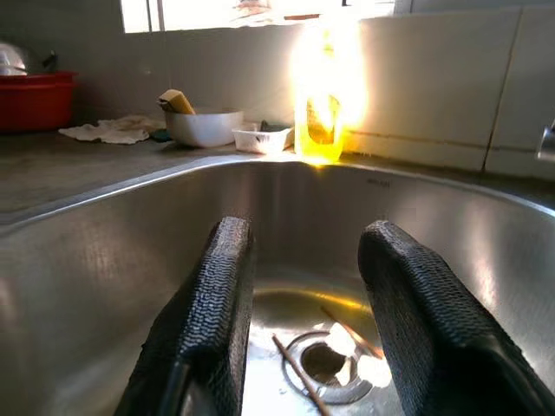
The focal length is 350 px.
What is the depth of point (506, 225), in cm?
35.6
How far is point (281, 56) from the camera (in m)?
0.544
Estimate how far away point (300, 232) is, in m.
0.514
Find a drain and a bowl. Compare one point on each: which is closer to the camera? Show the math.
Drain: at (330, 370), depth ≈ 41.0 cm
Bowl: at (205, 129), depth ≈ 53.2 cm
Comparison: 41.0 < 53.2
Closer to the camera: drain
